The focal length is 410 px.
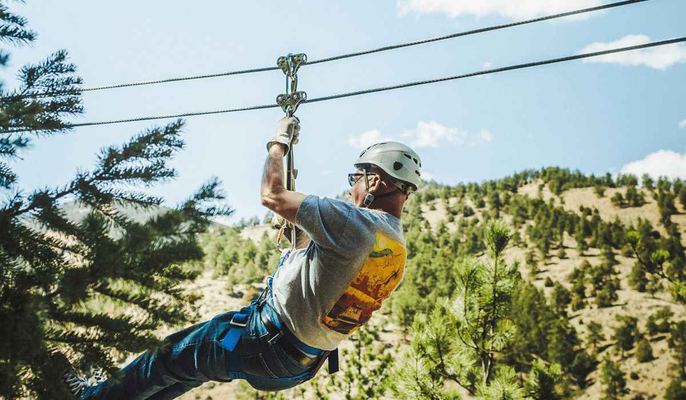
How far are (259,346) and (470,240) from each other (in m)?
76.3

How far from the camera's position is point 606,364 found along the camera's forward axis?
3866cm

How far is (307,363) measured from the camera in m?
3.11

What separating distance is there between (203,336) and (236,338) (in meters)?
0.27

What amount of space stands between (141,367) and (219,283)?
80.1 metres

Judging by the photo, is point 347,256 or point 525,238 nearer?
point 347,256

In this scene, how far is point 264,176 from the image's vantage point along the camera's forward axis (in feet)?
9.52

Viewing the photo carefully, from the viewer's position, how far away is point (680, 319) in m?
48.8

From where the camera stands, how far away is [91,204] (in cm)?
163

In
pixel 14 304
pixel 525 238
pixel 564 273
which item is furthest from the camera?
pixel 525 238

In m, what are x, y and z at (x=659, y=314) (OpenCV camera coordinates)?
(36.85, 13.33, 47.16)

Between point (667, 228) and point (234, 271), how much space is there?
271 ft

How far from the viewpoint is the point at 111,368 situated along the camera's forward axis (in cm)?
143

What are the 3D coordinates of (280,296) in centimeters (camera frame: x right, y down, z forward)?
(-45, 70, 293)

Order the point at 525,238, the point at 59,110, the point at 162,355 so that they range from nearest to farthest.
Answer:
the point at 59,110 → the point at 162,355 → the point at 525,238

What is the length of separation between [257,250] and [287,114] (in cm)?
7693

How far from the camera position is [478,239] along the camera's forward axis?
7631cm

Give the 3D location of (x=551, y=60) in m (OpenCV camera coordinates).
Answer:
(2.01, -1.34, 3.90)

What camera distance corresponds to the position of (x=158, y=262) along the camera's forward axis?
1.48 m

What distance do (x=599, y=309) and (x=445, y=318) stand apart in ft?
181

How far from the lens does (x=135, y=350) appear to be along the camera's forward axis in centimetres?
145

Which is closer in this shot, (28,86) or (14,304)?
(14,304)
